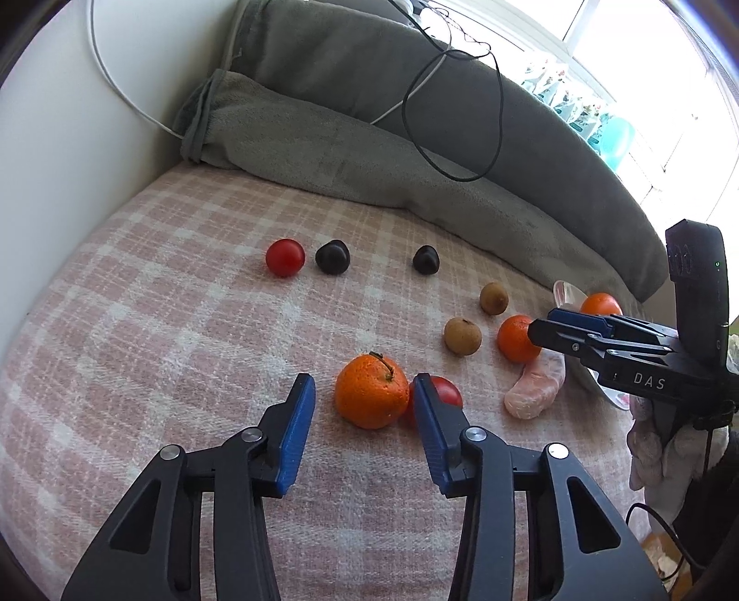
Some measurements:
A gripper closing on the large orange located at 370,393 needs an opening of about 1.4 inches.
The large orange located at 370,393 and the white floral plate differ in depth, and the closer of them is the large orange.
Between the pink-and-white checked bedcover and the grey blanket located at 234,124, the one closer to the camera is the pink-and-white checked bedcover.
